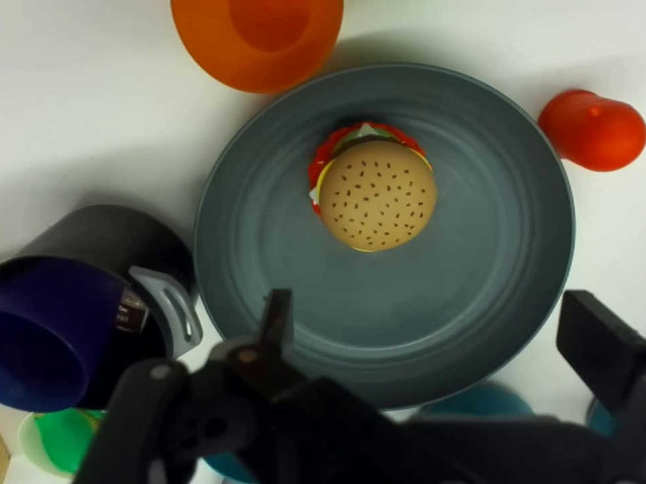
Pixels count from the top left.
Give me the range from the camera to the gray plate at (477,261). Roughly 36.3cm.
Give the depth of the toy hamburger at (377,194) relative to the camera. Roughly 27.1cm.
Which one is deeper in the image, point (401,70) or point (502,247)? Point (502,247).
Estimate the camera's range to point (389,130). Roughly 30.6cm.
